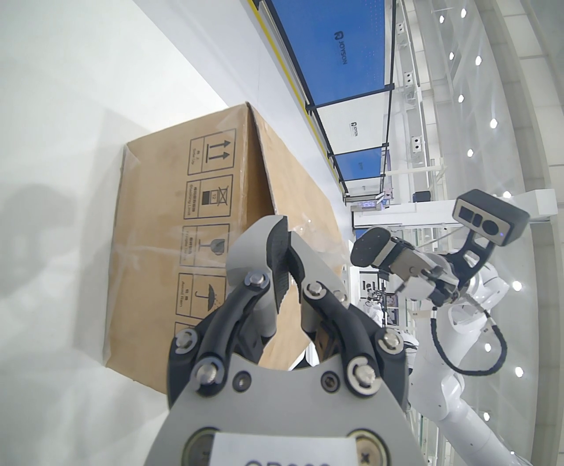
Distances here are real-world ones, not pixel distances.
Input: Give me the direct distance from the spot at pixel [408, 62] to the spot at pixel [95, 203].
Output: 23.4 ft
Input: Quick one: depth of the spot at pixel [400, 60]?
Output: 16.4 ft
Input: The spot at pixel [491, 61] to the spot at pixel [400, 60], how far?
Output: 6.7 ft
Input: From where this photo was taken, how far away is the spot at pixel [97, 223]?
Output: 0.7 ft
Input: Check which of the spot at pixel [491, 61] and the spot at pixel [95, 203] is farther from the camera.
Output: the spot at pixel [491, 61]
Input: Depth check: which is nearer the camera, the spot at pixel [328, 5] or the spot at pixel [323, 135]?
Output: the spot at pixel [328, 5]
